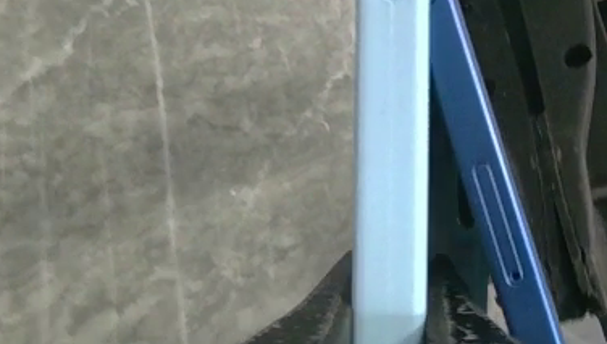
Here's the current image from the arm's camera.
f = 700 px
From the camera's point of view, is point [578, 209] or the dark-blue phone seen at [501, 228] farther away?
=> Point [578, 209]
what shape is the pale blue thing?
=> a long, straight bar
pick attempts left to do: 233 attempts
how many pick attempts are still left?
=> there are 233 attempts left.
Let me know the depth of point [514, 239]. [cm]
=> Approximately 12.0 centimeters
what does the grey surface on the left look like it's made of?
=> it looks like stone, or something with a stone-like pattern.
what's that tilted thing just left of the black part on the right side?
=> it's a dark blue, slim object with a narrow rounded slot or button on its edge, maybe a phone.
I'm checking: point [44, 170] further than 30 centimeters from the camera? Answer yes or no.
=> Yes
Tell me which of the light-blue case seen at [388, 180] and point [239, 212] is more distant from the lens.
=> Point [239, 212]
